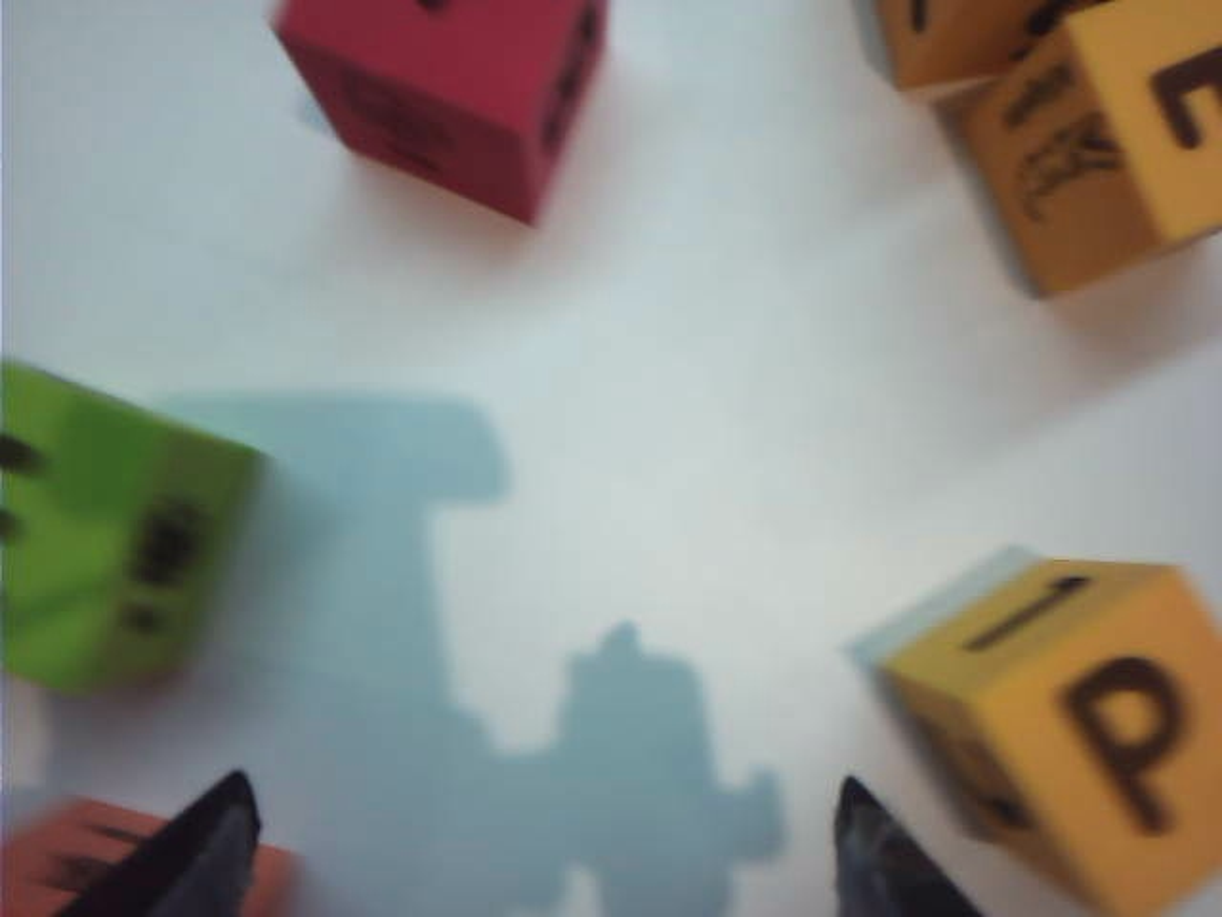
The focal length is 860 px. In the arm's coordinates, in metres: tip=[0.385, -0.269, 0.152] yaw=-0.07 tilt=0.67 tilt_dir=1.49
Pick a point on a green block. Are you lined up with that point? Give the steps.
Green block: pixel (125, 497)
Spot straight below the gripper: (581, 696)
Error right in the image ~ -0.081 m
Error up in the image ~ 0.038 m
Image right, in the arm's axes = (cos(yaw), sin(yaw)) = (cos(-0.07), sin(-0.07)) = (0.998, -0.070)
Image up, in the arm's axes = (-sin(yaw), cos(yaw)) = (0.070, 0.998)
Move = error right * image right + error up * image up = -0.081 * (0.998, -0.070) + 0.038 * (0.070, 0.998) = (-0.078, 0.044) m
New position = tip + move = (0.385, -0.269) + (-0.078, 0.044) = (0.307, -0.225) m
Distance to move = sqrt((-0.078)**2 + 0.044**2) = 0.090 m
Lined up (within 0.02 m)? 0.090 >= 0.02, so no
